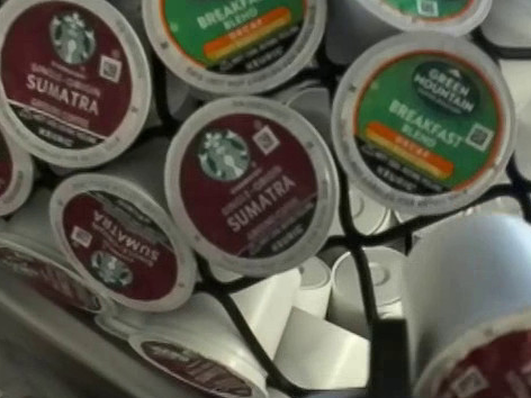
(1) open gripper how much for the loaded pods seen at (254, 184)?
Solution: roughly 0.048 meters
(2) Tell me the distance from the camera to the loaded pods seen at (254, 184).
Solution: roughly 0.226 meters
